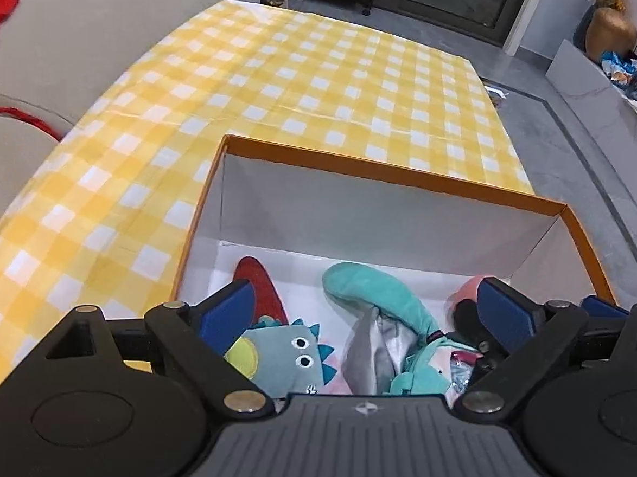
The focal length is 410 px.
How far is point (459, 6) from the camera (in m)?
2.490
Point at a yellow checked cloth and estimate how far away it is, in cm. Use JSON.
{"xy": [99, 225], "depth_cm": 30.1}
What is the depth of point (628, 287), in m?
1.071
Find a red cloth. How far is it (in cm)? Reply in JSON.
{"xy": [247, 266], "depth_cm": 31.5}
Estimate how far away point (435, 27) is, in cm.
243.6
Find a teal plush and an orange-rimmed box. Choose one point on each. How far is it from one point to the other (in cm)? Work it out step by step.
Teal plush: at (346, 281), depth: about 31.2 cm
Orange-rimmed box: at (301, 210), depth: about 31.1 cm
Difference in the image plane: about 6.6 cm
Depth difference = 31.2 - 31.1 = 0.1 cm
Distance = sqrt(difference in the image plane^2 + depth difference^2) = sqrt(6.6^2 + 0.1^2) = 6.6 cm
